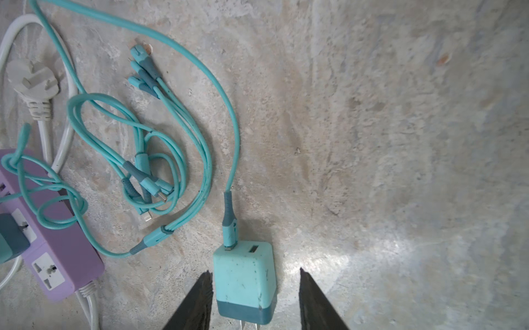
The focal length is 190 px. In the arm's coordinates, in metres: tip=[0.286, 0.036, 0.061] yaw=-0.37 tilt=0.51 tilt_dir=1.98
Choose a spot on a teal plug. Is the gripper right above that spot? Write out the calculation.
Teal plug: pixel (243, 259)
Where the gripper would land: (275, 244)
Offset right in the picture: about -0.017 m
Offset up in the picture: about -0.003 m
Picture right, in the arm's axes = (cos(yaw), sin(yaw)) = (cos(-0.37), sin(-0.37)) = (0.932, -0.362)
Picture up, in the arm's axes = (-sin(yaw), cos(yaw)) = (0.362, 0.932)
Move = offset right * picture right + offset up * picture up = -0.017 * (0.932, -0.362) + (-0.003) * (0.362, 0.932) = (-0.017, 0.003) m
New position = tip + move = (0.286, 0.036) + (-0.017, 0.003) = (0.269, 0.039) m
Distance to move = sqrt((-0.017)^2 + 0.003^2) = 0.017 m
Lined up (within 0.02 m)? 0.017 < 0.02, so yes
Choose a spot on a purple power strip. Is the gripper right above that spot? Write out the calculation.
Purple power strip: pixel (61, 258)
Where the gripper would land: (275, 244)
Offset right in the picture: about -0.218 m
Offset up in the picture: about -0.035 m
Picture right, in the arm's axes = (cos(yaw), sin(yaw)) = (cos(-0.37), sin(-0.37)) = (0.932, -0.362)
Picture up, in the arm's axes = (-sin(yaw), cos(yaw)) = (0.362, 0.932)
Move = offset right * picture right + offset up * picture up = -0.218 * (0.932, -0.362) + (-0.035) * (0.362, 0.932) = (-0.216, 0.046) m
New position = tip + move = (0.286, 0.036) + (-0.216, 0.046) = (0.070, 0.082) m
Distance to move = sqrt((-0.216)^2 + 0.046^2) = 0.221 m
Lined up (within 0.02 m)? 0.221 >= 0.02, so no
